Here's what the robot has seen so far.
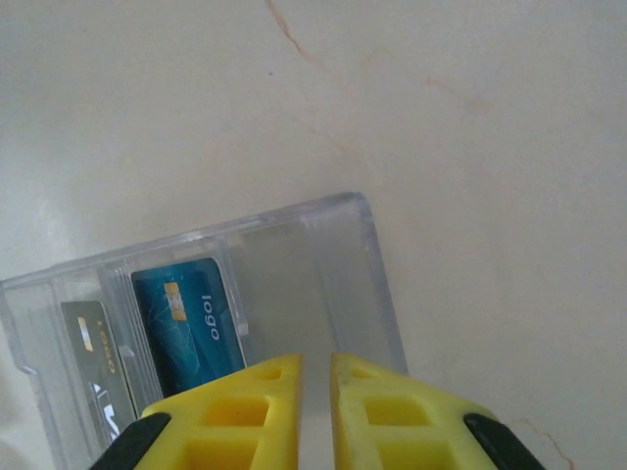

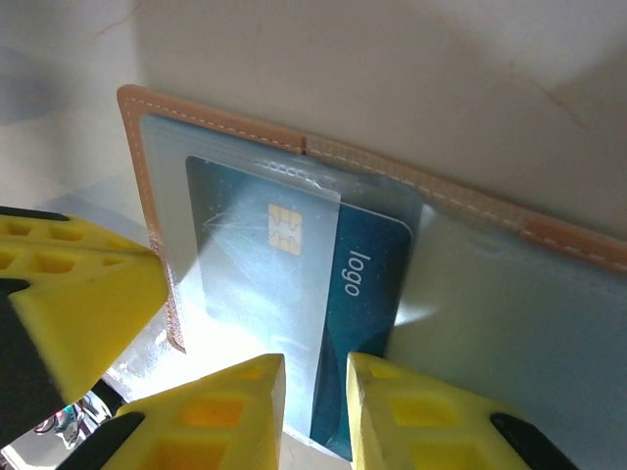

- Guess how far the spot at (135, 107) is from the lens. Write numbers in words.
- eleven centimetres
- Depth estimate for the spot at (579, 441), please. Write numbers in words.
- seven centimetres
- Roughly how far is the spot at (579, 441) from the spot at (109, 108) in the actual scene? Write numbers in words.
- fifteen centimetres
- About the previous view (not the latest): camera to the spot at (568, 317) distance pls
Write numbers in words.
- fourteen centimetres
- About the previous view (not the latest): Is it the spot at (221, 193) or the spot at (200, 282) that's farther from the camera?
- the spot at (221, 193)
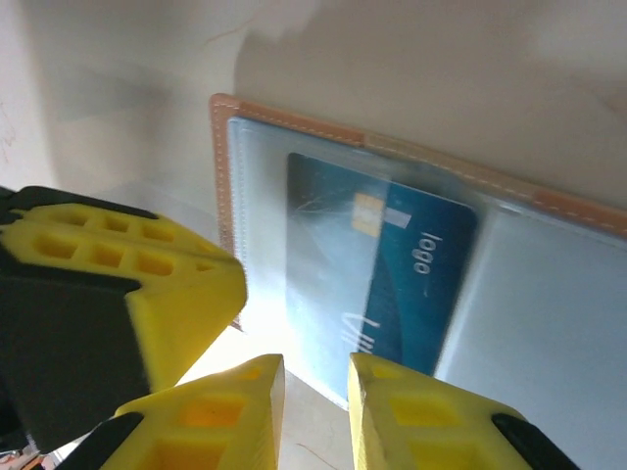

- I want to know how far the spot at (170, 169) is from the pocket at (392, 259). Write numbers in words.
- twelve centimetres
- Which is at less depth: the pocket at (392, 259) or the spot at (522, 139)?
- the spot at (522, 139)
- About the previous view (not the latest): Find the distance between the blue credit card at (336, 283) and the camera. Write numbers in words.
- nine centimetres
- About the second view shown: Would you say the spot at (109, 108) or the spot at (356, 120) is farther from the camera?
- the spot at (109, 108)
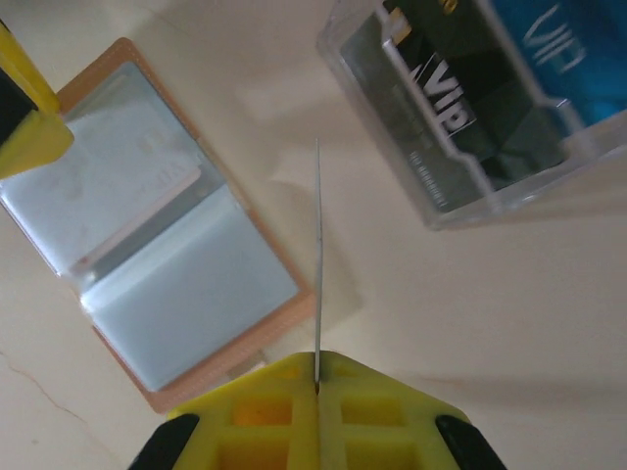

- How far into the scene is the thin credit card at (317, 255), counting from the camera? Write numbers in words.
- nineteen centimetres
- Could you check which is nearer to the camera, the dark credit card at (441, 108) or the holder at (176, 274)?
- the dark credit card
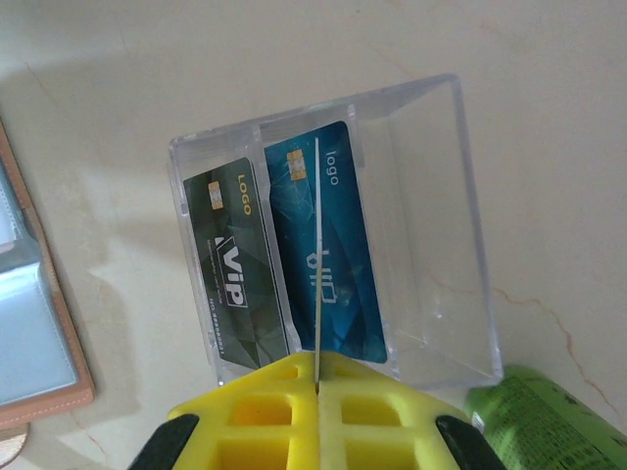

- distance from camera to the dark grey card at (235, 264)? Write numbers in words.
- sixteen centimetres
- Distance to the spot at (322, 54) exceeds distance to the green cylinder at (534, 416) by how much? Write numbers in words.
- three centimetres
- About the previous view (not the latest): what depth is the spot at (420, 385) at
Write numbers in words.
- nineteen centimetres
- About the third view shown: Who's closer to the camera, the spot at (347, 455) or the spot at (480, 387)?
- the spot at (480, 387)
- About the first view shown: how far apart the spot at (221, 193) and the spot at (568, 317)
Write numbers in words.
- fourteen centimetres
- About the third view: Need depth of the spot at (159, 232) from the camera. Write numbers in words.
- thirteen centimetres
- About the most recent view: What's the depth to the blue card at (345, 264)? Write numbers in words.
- fourteen centimetres
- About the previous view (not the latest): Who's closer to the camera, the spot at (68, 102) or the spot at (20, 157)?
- the spot at (20, 157)
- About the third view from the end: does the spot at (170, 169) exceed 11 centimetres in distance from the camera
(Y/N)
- Y
